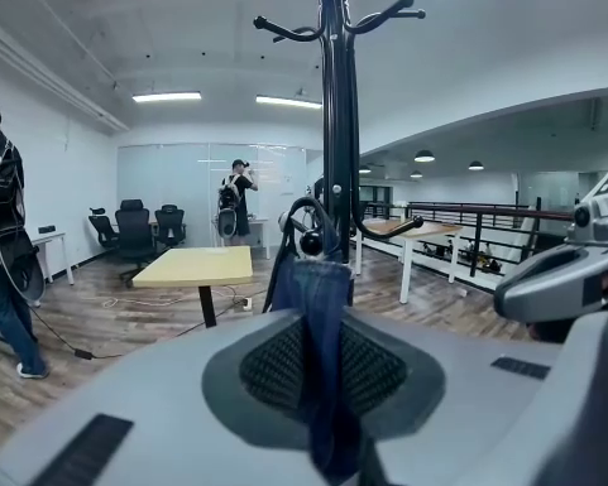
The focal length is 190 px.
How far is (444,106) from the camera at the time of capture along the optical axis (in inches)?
71.36

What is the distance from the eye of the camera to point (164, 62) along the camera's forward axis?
2.10 metres

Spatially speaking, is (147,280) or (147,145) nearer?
(147,280)

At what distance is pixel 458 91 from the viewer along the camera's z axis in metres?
1.53

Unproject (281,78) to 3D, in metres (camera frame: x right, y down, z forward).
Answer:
(-0.505, -3.220, 2.922)

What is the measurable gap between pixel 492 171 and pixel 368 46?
3370mm

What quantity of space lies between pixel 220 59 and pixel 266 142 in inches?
74.73

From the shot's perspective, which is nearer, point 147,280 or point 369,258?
point 147,280

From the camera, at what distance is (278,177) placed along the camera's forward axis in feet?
13.07

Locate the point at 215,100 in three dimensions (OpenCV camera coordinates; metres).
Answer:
(-1.979, -2.992, 3.212)

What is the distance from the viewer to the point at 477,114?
1457mm

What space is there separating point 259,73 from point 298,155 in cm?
192.8

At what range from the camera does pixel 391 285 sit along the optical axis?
2.31 metres

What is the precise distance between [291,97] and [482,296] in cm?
394.0

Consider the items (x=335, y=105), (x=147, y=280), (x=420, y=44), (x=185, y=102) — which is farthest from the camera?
(x=185, y=102)

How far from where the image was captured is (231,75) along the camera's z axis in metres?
2.73

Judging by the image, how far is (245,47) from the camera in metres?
2.09
